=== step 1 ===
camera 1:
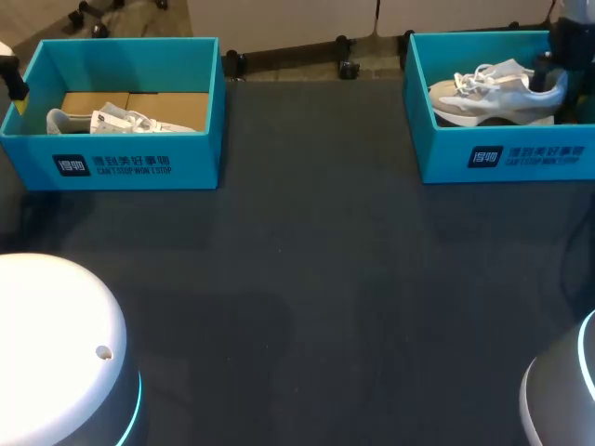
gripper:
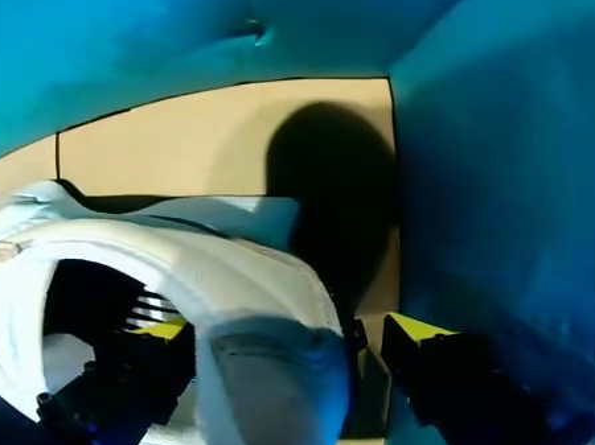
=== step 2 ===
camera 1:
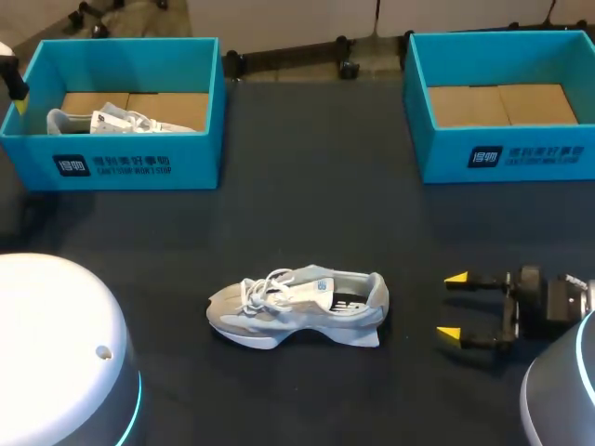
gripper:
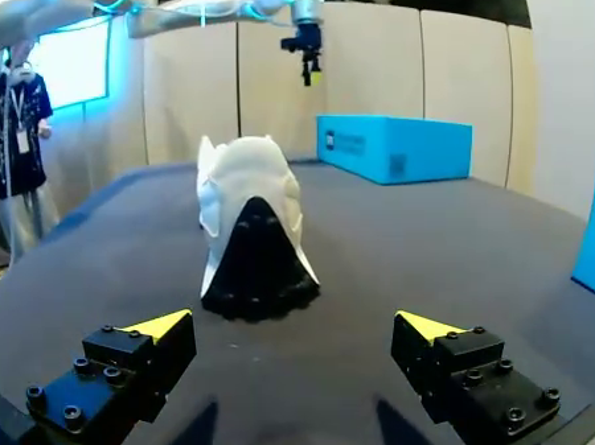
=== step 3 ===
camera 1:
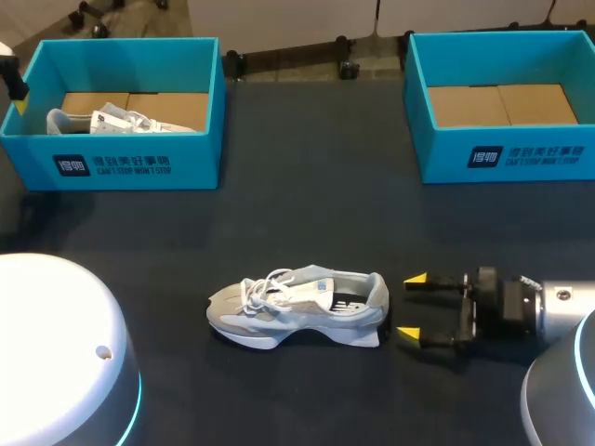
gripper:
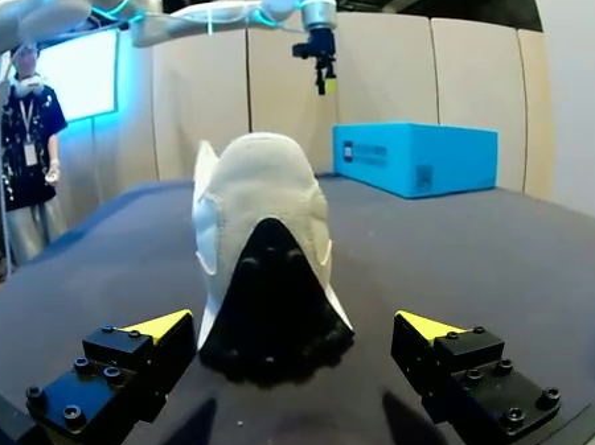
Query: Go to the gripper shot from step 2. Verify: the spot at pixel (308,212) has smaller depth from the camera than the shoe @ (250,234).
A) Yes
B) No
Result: B) No
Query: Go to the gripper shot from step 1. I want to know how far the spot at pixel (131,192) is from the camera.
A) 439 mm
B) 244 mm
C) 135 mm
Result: C) 135 mm
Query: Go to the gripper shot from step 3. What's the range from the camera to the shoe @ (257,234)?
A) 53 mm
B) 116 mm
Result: B) 116 mm
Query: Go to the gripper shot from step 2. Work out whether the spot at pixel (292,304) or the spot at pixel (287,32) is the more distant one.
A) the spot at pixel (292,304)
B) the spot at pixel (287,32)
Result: B) the spot at pixel (287,32)
